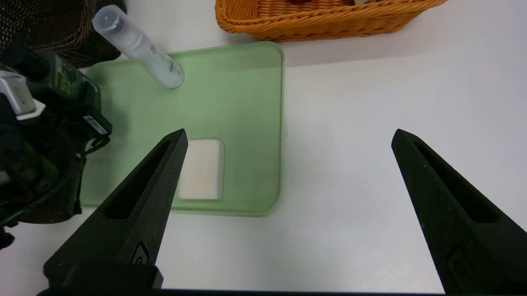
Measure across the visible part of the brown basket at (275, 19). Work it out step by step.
Physical size ≈ 25.7 cm
Edge pixels: (217, 20), (409, 20)
Apparent size = 409 - 217 = 192 px
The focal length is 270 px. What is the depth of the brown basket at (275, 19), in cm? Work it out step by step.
Distance = focal length × physical size / apparent size = 270 × 25.7 / 192 = 36.1 cm
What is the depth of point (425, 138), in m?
0.342
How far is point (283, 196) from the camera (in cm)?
36.6
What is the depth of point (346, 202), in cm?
34.5
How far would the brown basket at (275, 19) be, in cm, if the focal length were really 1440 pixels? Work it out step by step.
Distance = focal length × physical size / apparent size = 1440 × 25.7 / 192 = 192.8 cm
